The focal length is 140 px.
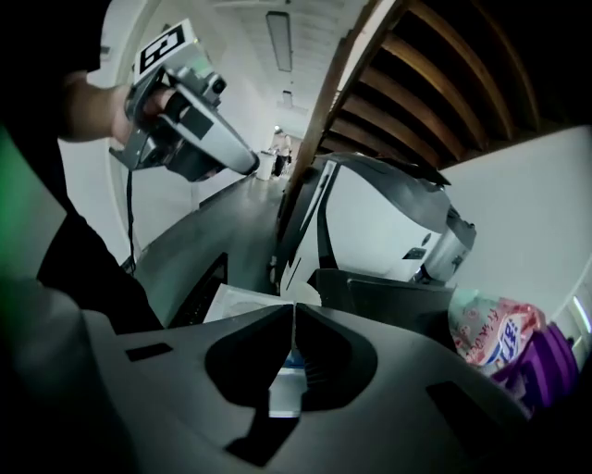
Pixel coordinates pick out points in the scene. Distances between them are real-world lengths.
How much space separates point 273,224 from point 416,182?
1.799 meters

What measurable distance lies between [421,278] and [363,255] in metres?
0.702

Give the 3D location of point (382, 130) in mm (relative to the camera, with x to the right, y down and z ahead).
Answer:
(769, -918, 926)

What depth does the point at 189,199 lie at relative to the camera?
153.2 centimetres

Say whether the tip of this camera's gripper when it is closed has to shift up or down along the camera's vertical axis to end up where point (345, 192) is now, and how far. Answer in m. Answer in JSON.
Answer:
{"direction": "up", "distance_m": 0.198}

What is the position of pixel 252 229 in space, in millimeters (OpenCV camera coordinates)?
(-534, -89, 1751)

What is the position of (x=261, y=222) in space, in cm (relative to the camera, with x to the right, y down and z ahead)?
(-47.1, -19.1, 194.5)

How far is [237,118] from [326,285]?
315.6 centimetres

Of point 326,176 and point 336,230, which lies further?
point 326,176

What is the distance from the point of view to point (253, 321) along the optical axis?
0.073 metres

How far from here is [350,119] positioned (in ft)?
3.216

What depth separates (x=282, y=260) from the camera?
940 millimetres

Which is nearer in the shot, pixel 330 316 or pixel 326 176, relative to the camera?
pixel 330 316

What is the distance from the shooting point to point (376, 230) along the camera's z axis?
14.44 inches

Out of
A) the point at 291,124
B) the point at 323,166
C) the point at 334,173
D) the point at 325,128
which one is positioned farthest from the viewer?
the point at 291,124

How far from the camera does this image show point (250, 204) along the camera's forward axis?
7.619 ft

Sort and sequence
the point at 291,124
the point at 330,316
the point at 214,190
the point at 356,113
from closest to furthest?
1. the point at 330,316
2. the point at 356,113
3. the point at 214,190
4. the point at 291,124

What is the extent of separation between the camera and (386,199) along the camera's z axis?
0.324 meters

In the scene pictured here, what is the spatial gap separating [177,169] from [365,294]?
1.068ft

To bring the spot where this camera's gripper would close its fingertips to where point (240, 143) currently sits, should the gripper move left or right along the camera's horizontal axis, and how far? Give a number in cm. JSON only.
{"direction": "left", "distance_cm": 3.9}

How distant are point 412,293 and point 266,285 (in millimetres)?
1059

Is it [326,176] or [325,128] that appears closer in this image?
[326,176]

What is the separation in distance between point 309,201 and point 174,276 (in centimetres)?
118.9

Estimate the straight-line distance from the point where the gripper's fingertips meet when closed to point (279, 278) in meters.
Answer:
0.886

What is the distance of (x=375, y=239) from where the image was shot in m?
0.376

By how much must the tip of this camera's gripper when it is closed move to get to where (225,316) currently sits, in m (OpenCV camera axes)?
(-0.089, 0.058, 0.060)

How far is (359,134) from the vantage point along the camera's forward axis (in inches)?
43.31
